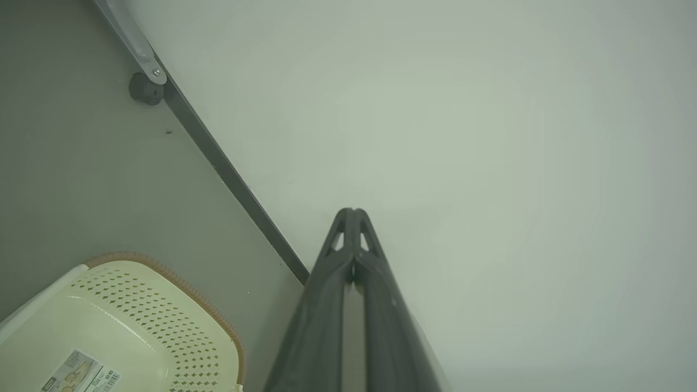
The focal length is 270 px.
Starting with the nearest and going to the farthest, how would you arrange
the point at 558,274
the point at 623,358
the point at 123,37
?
the point at 123,37 → the point at 558,274 → the point at 623,358

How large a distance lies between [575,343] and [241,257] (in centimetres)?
112.2

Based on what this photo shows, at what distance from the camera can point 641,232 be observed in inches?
24.05

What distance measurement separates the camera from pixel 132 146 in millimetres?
507

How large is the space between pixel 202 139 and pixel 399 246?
1.918 ft

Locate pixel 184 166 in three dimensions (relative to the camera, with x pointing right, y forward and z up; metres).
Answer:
(-0.385, 0.610, 0.095)

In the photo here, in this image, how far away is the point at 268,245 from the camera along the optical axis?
31.68 inches

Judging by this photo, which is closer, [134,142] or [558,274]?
[134,142]

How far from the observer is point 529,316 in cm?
82.2

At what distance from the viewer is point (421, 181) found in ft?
2.074

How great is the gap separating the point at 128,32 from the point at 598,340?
151.9cm

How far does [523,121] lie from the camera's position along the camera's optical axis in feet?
1.731

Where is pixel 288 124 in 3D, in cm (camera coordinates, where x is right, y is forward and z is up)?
(-13.9, 59.9, 18.9)

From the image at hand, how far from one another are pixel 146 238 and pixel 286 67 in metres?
0.431

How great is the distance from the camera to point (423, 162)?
0.606 meters

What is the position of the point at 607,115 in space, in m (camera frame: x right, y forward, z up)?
(0.505, 0.494, 0.181)

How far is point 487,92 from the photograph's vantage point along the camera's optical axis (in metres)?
0.510

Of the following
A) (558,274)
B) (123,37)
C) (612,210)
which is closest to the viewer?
(123,37)

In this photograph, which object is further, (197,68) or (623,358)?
(623,358)

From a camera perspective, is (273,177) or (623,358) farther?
(623,358)

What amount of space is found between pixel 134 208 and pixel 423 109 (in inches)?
23.44

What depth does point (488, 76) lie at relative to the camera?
0.495 m

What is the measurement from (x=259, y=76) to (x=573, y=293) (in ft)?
3.328
